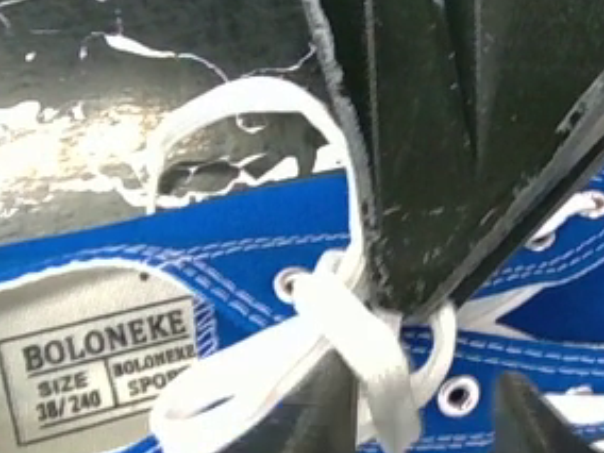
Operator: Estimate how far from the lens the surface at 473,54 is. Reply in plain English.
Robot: From where the picture was taken, the surface at 473,54 is about 127 millimetres away.
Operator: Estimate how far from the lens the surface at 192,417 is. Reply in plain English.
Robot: From where the picture was taken, the surface at 192,417 is about 155 millimetres away.
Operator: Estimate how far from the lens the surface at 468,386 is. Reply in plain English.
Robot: From where the picture was taken, the surface at 468,386 is about 177 millimetres away.
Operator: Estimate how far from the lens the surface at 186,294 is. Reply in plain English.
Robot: From where the picture was taken, the surface at 186,294 is about 227 millimetres away.
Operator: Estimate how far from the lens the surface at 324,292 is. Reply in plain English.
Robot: From where the picture was taken, the surface at 324,292 is about 164 millimetres away.
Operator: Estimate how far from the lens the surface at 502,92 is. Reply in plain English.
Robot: From where the picture was taken, the surface at 502,92 is about 126 millimetres away.
